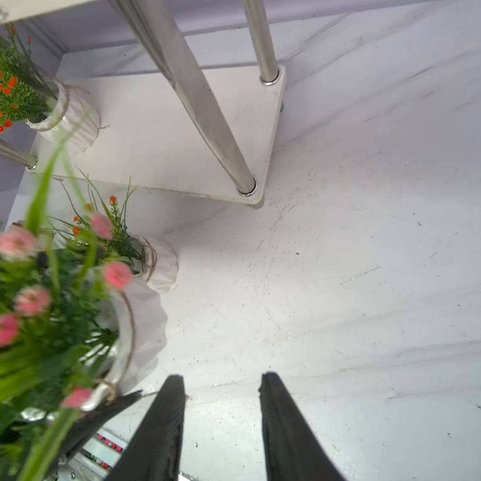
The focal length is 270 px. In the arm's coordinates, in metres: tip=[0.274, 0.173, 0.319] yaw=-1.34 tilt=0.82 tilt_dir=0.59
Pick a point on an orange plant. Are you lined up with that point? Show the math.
Orange plant: pixel (5, 92)
Going straight down, the gripper lands at: (298, 339)
Gap right in the image ≈ -0.328 m
Gap up in the image ≈ 0.284 m
Image right, in the arm's axes = (cos(yaw), sin(yaw)) = (cos(-1.34), sin(-1.34)) = (0.229, -0.973)
Image up, in the arm's axes = (-sin(yaw), cos(yaw)) = (0.973, 0.229)
Move = gap right × image right + gap up × image up = -0.328 × (0.229, -0.973) + 0.284 × (0.973, 0.229) = (0.201, 0.384) m
Goal = tip + move = (0.274, 0.173) + (0.201, 0.384) = (0.475, 0.557) m
Length of the move = √(0.201² + 0.384²) = 0.433 m
Lined up (within 0.02 m)? 0.433 ≥ 0.02, so no
